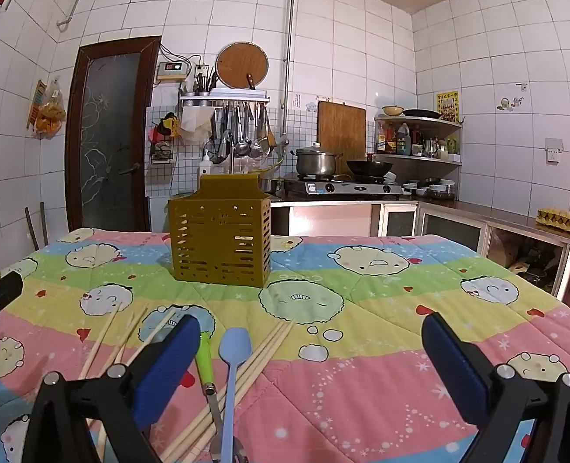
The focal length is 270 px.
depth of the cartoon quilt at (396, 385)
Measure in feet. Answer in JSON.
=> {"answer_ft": 0.6}
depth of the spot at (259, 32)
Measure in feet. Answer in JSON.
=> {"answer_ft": 5.1}
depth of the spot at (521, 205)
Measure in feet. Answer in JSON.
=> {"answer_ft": 4.3}
